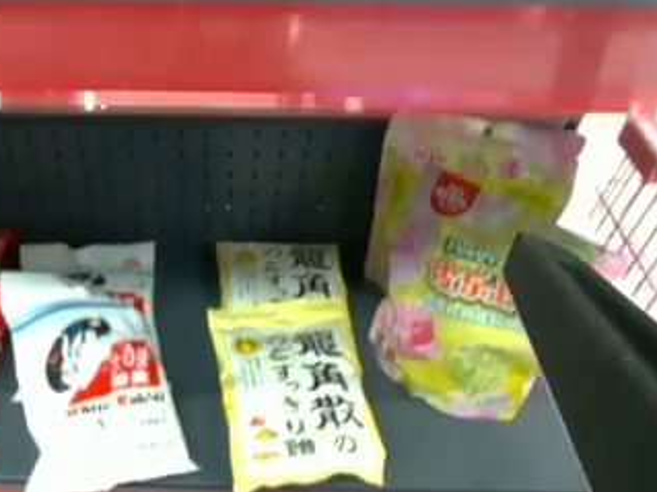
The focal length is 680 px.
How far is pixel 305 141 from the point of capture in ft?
2.092

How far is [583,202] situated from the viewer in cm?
66.6

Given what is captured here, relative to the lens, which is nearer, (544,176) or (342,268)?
(544,176)

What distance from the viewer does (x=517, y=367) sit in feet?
1.899

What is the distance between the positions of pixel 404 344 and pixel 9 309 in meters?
0.336

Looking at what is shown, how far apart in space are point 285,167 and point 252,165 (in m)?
0.031

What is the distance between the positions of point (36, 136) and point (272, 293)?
0.870ft

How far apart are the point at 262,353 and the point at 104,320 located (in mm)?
142

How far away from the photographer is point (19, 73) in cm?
24.9

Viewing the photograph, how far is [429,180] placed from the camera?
1.887ft

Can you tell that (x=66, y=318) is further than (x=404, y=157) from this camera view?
No

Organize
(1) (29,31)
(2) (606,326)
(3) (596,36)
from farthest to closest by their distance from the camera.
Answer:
(3) (596,36) → (1) (29,31) → (2) (606,326)

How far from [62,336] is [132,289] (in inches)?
4.46

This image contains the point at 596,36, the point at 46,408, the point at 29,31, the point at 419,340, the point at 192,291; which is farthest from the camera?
the point at 192,291

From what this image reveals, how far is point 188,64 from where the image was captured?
0.259 m

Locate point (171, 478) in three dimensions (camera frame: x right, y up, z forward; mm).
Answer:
(-122, -183, 514)

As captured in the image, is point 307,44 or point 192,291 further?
point 192,291

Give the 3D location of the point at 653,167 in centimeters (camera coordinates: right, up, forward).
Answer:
(24.4, 5.9, 58.4)

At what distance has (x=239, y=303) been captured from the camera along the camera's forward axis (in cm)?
64.1

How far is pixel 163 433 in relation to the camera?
1.694ft

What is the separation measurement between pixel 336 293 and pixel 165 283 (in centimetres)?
16.9

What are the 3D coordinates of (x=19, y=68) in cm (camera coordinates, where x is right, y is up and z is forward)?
(-11.8, 6.8, 24.9)

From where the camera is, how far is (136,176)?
0.638 m
